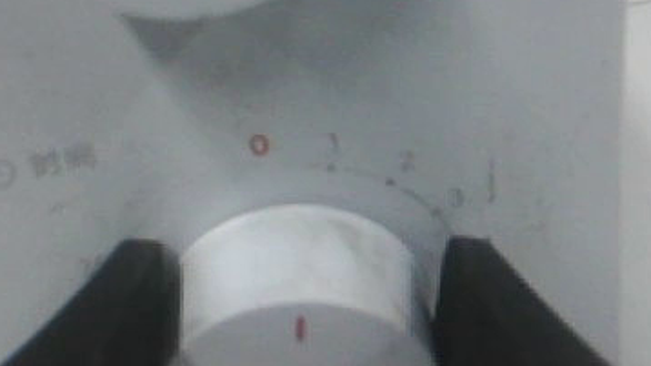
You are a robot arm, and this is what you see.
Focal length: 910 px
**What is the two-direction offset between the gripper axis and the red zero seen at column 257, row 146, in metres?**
Left: 0.005 m, then up: 0.024 m

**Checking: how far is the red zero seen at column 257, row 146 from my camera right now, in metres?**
0.110 m

